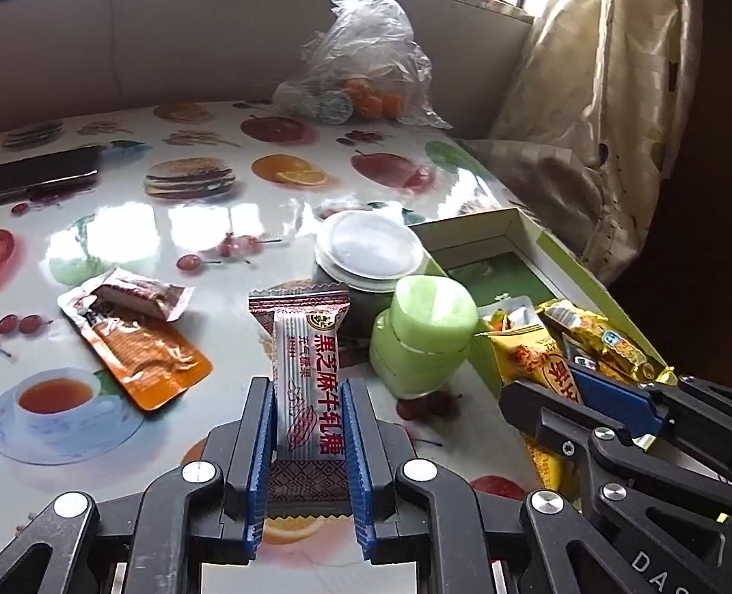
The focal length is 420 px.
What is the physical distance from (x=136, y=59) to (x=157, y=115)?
0.363 ft

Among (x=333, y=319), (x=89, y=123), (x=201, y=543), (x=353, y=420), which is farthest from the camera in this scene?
(x=89, y=123)

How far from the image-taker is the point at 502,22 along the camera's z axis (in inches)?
26.11

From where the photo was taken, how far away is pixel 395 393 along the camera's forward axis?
258 millimetres

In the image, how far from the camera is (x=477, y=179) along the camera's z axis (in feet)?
1.620

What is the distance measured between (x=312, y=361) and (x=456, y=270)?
260 millimetres

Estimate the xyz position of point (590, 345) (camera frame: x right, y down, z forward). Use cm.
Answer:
(18.0, 3.8, 29.9)

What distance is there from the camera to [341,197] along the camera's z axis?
0.408m

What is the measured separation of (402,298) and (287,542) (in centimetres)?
14.5

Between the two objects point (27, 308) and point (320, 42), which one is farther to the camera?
point (320, 42)

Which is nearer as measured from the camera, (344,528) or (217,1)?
(344,528)

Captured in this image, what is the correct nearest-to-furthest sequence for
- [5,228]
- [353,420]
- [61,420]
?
1. [353,420]
2. [61,420]
3. [5,228]

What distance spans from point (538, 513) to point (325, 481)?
0.058 metres

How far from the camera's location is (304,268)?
1.064 feet

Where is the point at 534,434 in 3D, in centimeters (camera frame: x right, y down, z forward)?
(6.4, 5.1, 14.2)

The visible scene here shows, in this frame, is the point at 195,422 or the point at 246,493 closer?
the point at 246,493

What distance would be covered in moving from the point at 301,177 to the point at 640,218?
2.078ft

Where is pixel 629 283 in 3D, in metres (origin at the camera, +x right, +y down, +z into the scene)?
(0.623, -0.027, 0.848)

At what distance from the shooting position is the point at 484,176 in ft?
1.669

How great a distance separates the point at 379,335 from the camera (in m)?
0.252

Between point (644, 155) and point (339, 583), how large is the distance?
30.84 inches

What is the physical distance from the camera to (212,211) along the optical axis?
0.351 metres

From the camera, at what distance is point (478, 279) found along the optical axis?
358mm
